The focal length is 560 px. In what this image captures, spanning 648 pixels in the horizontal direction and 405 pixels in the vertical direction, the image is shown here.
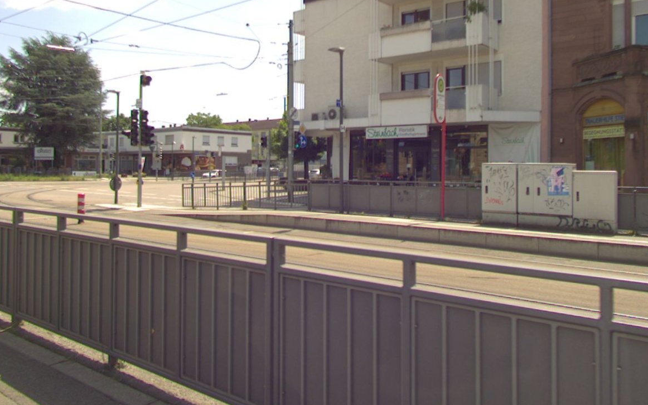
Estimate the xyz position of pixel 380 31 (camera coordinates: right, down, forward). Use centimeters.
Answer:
(248, -736, 2427)

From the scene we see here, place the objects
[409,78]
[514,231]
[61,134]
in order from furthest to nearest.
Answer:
[61,134], [409,78], [514,231]

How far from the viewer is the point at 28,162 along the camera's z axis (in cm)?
6777

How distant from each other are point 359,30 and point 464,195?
15402mm

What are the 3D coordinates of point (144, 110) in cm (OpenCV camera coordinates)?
(-692, -344, 2084)

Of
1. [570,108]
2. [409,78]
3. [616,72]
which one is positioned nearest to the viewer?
[616,72]

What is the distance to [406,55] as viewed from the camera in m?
25.5

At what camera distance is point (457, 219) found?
11.7 metres

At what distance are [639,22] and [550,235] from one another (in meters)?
14.0

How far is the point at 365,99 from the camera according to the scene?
26.9 meters

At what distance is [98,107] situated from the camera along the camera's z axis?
74.3 metres

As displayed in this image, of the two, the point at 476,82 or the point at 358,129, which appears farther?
the point at 358,129

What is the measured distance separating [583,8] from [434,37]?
18.1 ft

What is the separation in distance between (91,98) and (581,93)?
214 ft

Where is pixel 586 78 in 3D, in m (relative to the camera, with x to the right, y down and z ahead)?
(9.64, -4.47, 20.81)

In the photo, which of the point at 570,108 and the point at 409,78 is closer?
the point at 570,108

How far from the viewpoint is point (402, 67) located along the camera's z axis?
2584cm

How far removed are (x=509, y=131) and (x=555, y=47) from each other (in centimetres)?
357

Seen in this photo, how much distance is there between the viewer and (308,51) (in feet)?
94.9

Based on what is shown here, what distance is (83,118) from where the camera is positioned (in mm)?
73365

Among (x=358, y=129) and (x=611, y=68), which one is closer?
(x=611, y=68)

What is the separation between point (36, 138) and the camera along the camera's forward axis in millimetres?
69857

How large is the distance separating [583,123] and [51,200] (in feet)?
62.5
